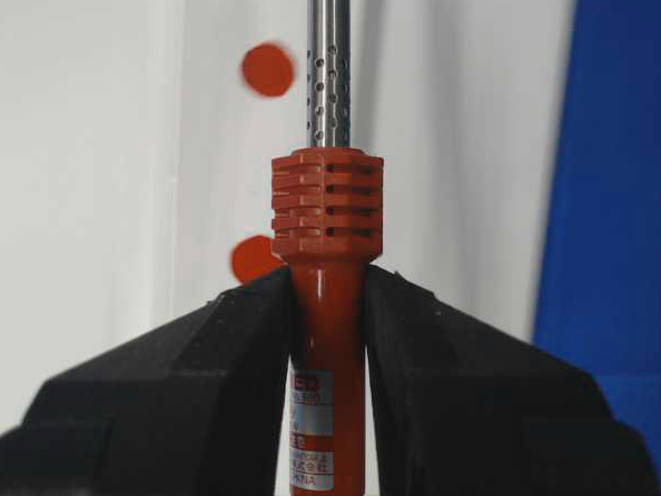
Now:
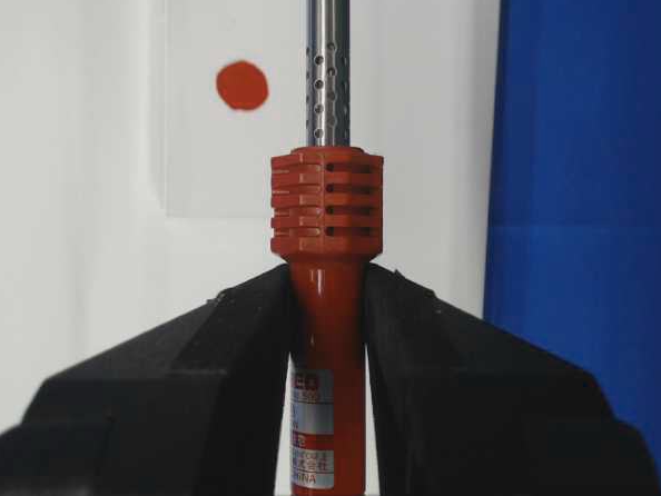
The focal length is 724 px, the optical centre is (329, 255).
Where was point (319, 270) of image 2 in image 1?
moved
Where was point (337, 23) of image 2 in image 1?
moved
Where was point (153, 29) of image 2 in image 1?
[160, 197]
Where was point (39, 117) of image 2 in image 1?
[31, 295]
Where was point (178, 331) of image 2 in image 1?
on the gripper
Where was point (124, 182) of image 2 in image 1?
hidden
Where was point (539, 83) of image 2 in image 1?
[589, 229]
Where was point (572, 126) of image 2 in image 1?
[624, 272]
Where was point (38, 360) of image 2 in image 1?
out of view
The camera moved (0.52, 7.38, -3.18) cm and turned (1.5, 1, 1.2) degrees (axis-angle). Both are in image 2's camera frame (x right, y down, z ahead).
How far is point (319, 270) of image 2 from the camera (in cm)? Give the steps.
Match in image 1: it moved, so can't triangulate
Depth ≈ 15.0 cm
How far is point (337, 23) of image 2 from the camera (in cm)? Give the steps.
Match in image 1: it moved, so can't triangulate
Depth ≈ 15.4 cm
